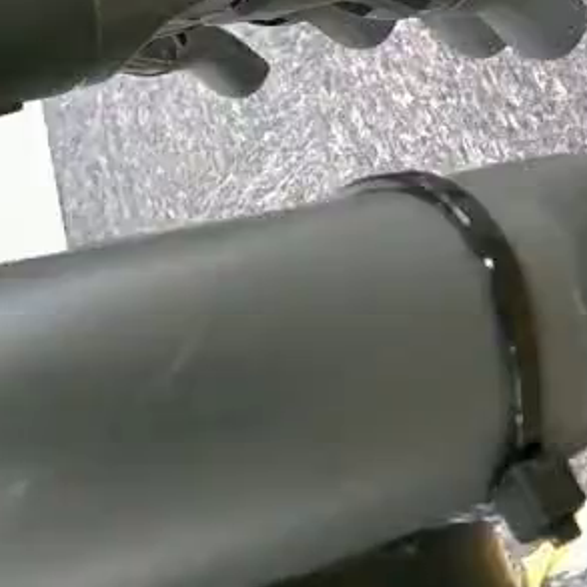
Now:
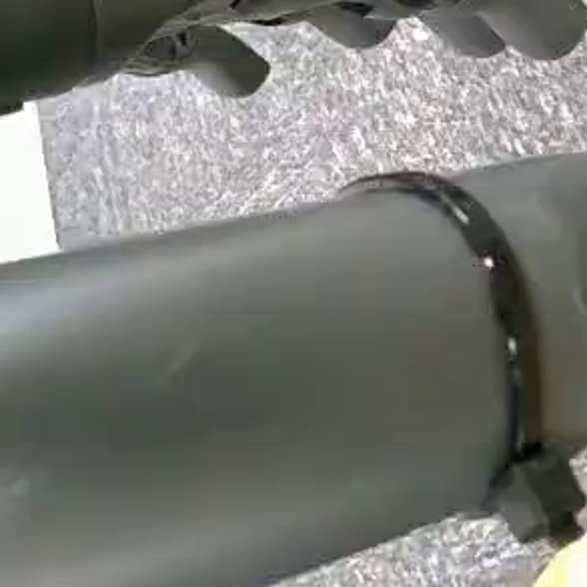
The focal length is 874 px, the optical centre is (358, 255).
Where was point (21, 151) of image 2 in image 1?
[26, 142]
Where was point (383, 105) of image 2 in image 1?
[380, 85]
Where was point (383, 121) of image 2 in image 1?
[380, 100]
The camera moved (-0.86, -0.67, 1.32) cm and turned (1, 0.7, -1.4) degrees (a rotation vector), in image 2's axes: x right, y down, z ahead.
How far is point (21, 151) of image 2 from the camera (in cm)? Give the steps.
Match in image 1: (26, 142)
Lens distortion: small
Corrected for the turn = (26, 142) rotated by (-1, -0.7, 1.4) degrees = (17, 149)
Disparity in x = 17 - 21 = -4 px, too small to triangulate
Depth ≈ 153.3 cm
